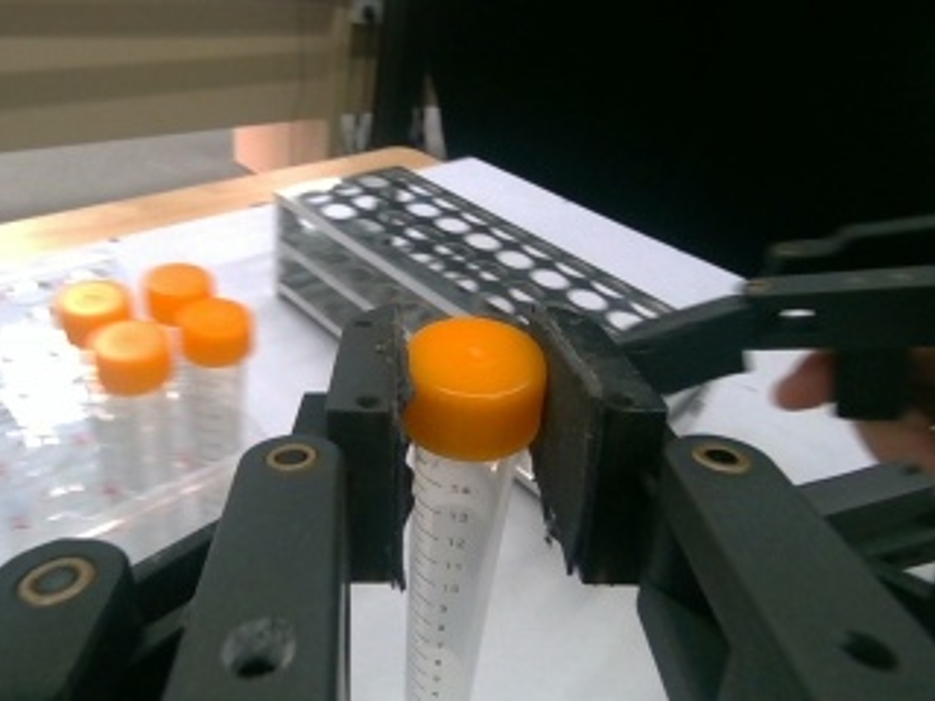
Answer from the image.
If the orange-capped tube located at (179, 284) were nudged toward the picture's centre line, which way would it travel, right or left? right
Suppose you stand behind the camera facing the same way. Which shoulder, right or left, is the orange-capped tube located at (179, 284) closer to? left
